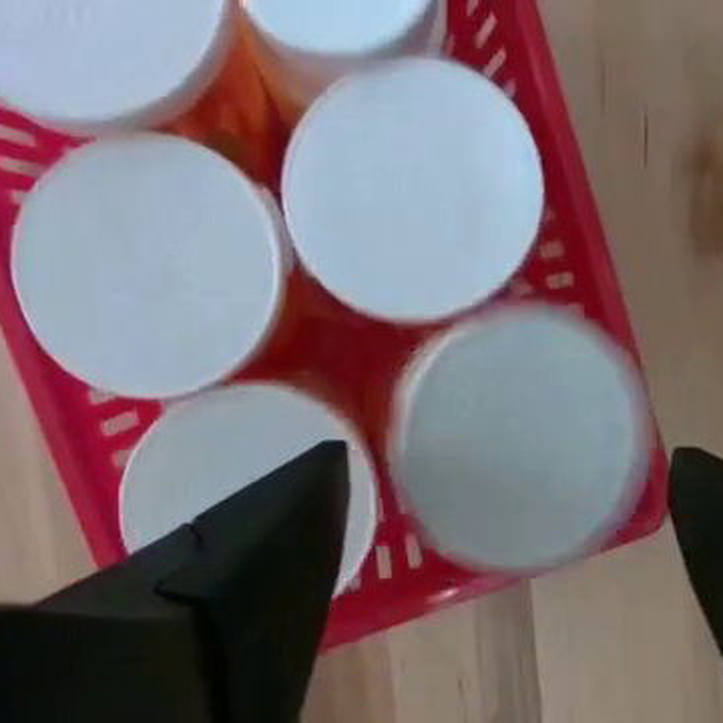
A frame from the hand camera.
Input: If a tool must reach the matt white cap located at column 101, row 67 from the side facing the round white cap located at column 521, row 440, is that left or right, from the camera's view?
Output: right
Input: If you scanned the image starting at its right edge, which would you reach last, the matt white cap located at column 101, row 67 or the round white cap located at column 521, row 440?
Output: the matt white cap
